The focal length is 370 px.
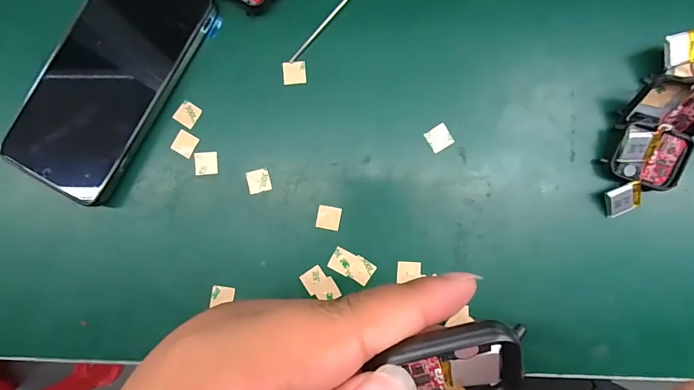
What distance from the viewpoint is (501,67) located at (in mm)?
251

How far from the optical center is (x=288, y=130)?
0.25 meters

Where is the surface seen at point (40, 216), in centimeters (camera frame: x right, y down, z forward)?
(-21.0, 1.4, 24.8)

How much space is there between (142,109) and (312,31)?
124mm

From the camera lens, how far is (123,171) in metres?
0.24

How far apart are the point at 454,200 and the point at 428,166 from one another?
28 mm

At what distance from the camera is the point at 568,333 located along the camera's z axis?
244mm

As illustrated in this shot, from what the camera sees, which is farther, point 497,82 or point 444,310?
point 497,82

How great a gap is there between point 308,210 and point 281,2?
0.14 m

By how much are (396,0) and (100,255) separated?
26.9 centimetres

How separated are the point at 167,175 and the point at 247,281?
0.09m

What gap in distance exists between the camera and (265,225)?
0.25m

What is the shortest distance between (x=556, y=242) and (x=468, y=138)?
8.9 centimetres

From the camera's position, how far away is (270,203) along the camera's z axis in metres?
0.25

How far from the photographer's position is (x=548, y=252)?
0.24 meters

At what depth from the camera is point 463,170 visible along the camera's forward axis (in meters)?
0.25

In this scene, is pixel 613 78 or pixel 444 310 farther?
pixel 613 78

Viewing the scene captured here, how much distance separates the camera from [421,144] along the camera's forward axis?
0.816 feet

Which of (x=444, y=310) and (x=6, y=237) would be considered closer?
(x=444, y=310)

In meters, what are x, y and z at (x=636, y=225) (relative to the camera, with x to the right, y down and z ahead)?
(0.190, 0.020, 0.247)

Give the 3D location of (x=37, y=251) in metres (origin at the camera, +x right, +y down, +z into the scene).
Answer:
(-0.213, 0.039, 0.250)
